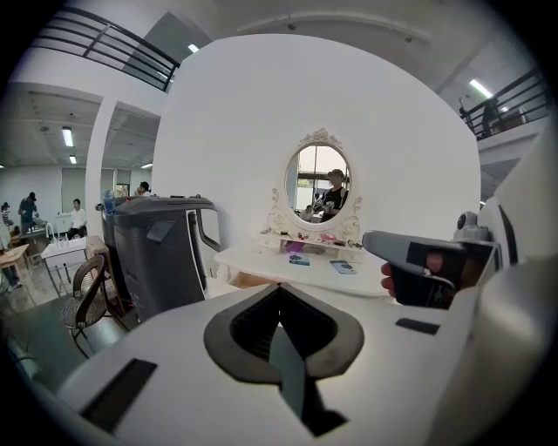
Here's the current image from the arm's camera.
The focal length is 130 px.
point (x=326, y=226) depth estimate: 86.1 cm
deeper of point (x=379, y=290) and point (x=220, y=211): point (x=220, y=211)
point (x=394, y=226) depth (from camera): 71.9 cm
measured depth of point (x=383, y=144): 66.6 cm
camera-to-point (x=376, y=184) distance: 72.6 cm
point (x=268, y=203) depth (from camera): 96.1 cm
